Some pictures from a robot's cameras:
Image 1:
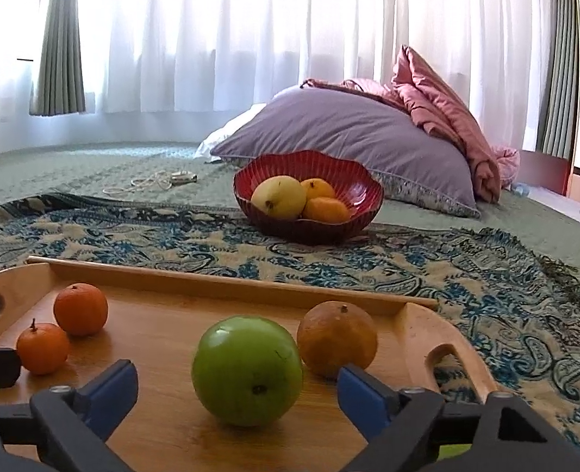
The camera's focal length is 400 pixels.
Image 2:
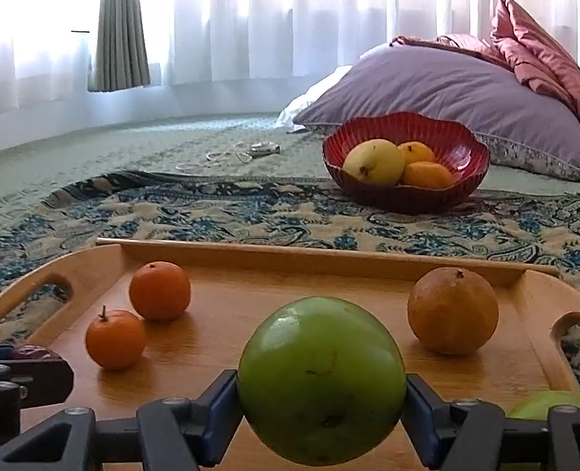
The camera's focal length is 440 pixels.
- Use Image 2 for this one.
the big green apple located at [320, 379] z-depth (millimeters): 110
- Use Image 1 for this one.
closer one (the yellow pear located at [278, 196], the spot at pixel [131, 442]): spot at pixel [131, 442]
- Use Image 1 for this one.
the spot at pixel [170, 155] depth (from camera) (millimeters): 1266
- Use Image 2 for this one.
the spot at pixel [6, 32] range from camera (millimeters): 1125
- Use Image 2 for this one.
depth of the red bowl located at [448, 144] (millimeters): 588
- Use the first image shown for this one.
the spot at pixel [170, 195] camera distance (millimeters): 702
